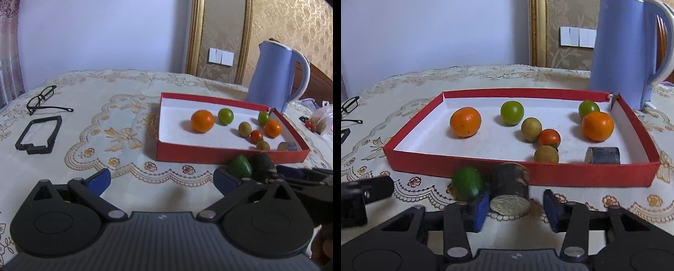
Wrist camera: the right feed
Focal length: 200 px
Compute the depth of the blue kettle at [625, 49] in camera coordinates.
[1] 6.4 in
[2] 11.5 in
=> [2] 11.5 in
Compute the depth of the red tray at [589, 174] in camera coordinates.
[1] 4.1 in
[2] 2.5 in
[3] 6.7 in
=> [3] 6.7 in
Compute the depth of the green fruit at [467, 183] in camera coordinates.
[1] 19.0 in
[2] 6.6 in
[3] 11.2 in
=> [2] 6.6 in
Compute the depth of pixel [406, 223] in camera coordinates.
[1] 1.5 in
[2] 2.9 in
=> [2] 2.9 in
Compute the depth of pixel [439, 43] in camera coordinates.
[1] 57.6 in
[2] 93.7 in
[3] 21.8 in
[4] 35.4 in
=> [4] 35.4 in
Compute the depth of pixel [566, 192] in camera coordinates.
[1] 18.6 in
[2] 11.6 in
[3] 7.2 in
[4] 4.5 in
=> [3] 7.2 in
